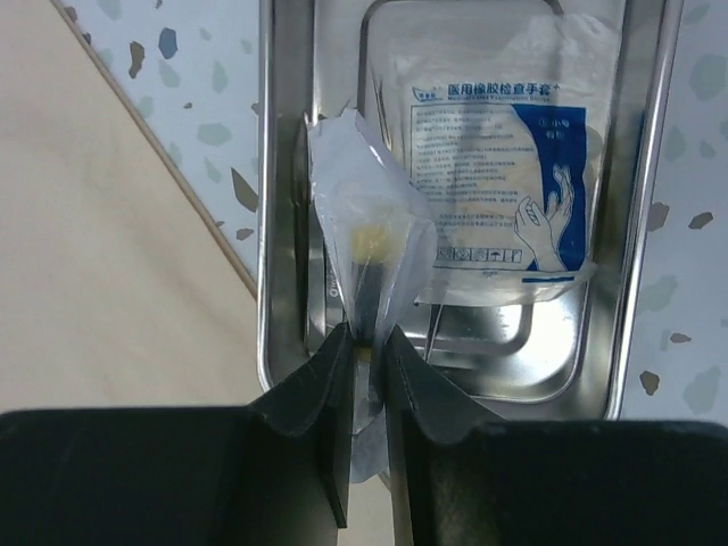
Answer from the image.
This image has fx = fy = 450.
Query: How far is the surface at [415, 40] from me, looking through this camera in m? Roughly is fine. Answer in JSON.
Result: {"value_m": 0.22}
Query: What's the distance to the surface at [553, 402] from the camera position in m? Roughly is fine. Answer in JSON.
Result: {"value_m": 0.23}
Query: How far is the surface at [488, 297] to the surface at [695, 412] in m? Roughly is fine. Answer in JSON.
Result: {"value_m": 0.12}
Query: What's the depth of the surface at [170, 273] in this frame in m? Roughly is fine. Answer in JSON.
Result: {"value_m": 0.26}
